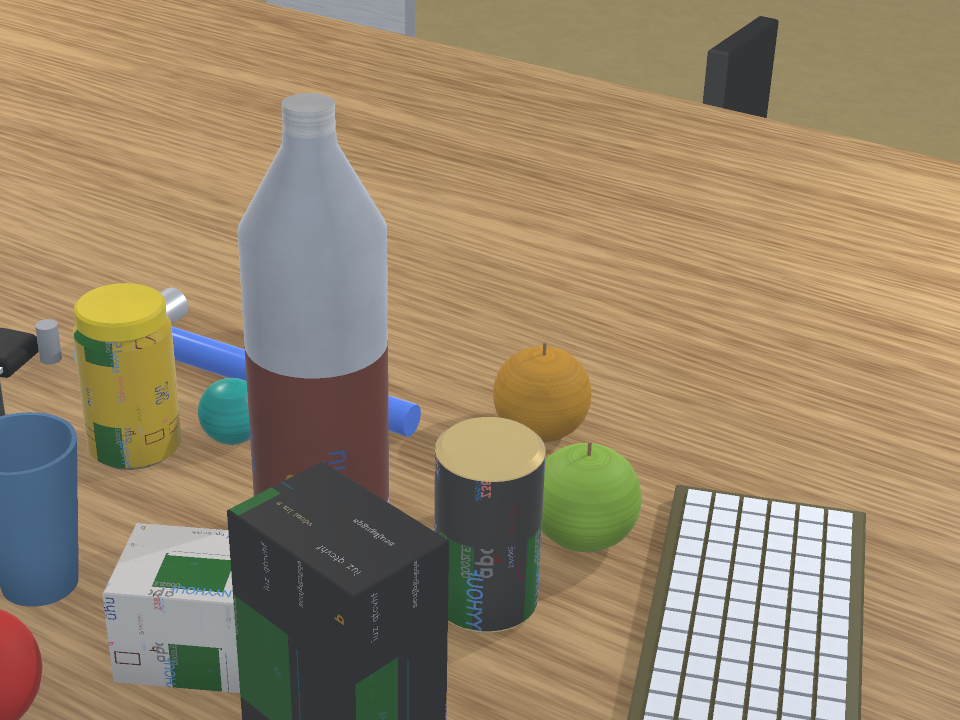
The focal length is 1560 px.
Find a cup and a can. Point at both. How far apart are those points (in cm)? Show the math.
Cup: at (38, 508), depth: about 93.6 cm
Can: at (490, 520), depth: about 91.8 cm
Offset in the image plane: about 27.1 cm
Depth offset = 93.6 - 91.8 = 1.8 cm
Straight-line distance = sqrt(offset in the image plane^2 + depth offset^2) = sqrt(27.1^2 + 1.8^2) = 27.2 cm
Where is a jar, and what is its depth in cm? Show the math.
Location: (127, 376)
Edges: (118, 284), (135, 469)
Size in the image = sqrt((135 - 118)^2 + (469 - 284)^2) = 186 px
Real size: about 13.1 cm
Distance from the camera = focal length * real size / size in the image = 1560 * 13.1 / 186 = 109.9 cm
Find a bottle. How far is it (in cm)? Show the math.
Location: (315, 310)
Edges: (242, 299), (386, 297)
Size in the image = sqrt((386 - 242)^2 + (299 - 297)^2) = 144 px
Real size: about 8.5 cm
Distance from the camera = focal length * real size / size in the image = 1560 * 8.5 / 144 = 92.1 cm
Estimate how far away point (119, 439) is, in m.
1.089
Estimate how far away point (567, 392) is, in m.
1.116
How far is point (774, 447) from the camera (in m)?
1.154
